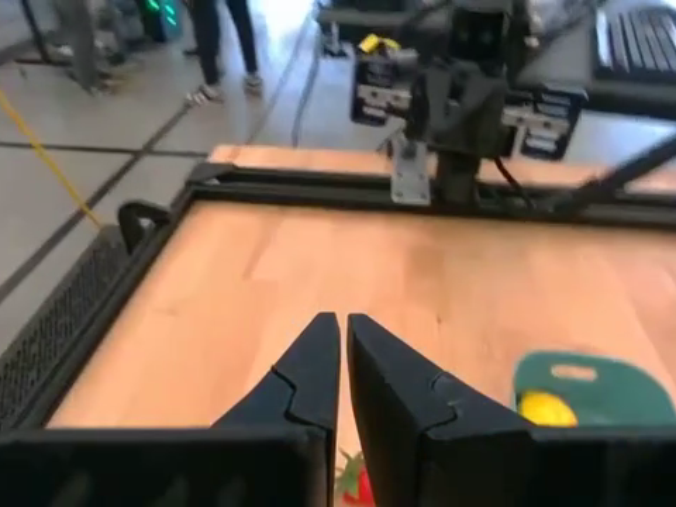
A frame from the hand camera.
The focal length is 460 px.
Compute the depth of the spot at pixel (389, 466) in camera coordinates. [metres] About 0.07 metres from the camera.
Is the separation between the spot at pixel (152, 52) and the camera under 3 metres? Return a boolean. False
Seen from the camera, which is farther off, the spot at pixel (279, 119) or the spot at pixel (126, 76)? The spot at pixel (126, 76) is farther.
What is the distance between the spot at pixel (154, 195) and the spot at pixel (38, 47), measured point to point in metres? I get 2.39 metres.
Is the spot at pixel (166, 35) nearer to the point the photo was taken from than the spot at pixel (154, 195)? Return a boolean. False
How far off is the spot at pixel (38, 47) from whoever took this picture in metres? The depth is 3.46 metres.
